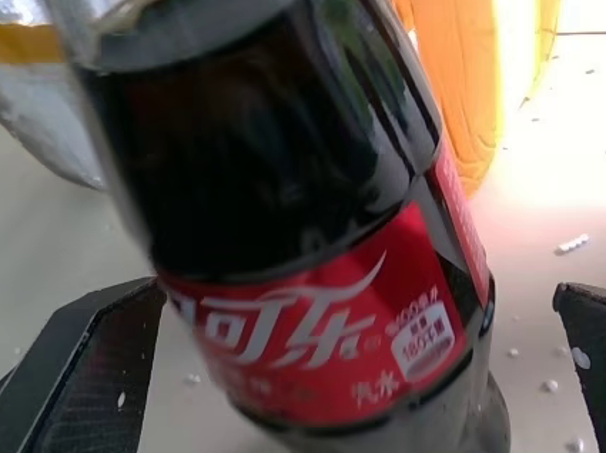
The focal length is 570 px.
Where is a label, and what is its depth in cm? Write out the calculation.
Position in the image: (317, 346)
Opposite edges: (208, 362), (450, 294)
Apparent size = sqrt((450 - 208)^2 + (362 - 294)^2) = 251 px
Actual size: about 3.8 cm
Distance = focal length * actual size / apparent size = 570 * 3.8 / 251 = 8.6 cm
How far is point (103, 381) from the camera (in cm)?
7.3
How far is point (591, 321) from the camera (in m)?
0.09
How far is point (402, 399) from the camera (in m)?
0.09
